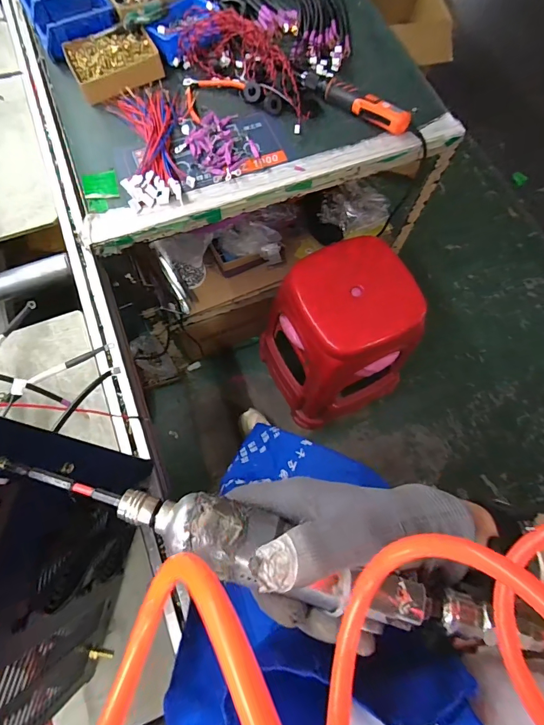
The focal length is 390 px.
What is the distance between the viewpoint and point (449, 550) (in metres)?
0.145

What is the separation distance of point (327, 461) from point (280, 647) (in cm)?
36.7

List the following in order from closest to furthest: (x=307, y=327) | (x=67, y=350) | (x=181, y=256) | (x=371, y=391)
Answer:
(x=67, y=350)
(x=307, y=327)
(x=181, y=256)
(x=371, y=391)

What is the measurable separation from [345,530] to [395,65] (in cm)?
101.1

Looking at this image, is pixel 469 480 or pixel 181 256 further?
pixel 469 480

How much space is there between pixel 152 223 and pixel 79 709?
28.47 inches

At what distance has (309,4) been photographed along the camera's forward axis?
869 millimetres

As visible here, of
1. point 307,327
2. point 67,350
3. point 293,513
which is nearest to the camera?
point 293,513

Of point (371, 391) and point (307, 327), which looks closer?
point (307, 327)

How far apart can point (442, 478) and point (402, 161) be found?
3.263ft

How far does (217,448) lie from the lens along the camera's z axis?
132.9 cm

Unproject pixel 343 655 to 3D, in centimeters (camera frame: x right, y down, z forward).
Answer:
(2.9, 11.9, 15.8)

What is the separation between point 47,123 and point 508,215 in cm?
177.9

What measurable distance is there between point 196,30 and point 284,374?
822 mm

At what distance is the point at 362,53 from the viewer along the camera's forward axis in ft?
2.830

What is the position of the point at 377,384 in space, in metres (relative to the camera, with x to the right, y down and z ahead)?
(0.340, 0.072, 1.248)

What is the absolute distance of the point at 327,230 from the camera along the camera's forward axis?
3.665ft

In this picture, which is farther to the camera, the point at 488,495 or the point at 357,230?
the point at 488,495

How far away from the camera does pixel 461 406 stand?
1388 millimetres

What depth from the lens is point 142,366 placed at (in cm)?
131.5

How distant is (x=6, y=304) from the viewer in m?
0.920

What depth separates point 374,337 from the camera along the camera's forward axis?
0.969 m

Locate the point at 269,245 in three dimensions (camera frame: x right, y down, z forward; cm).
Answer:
(-0.7, -31.8, 104.3)
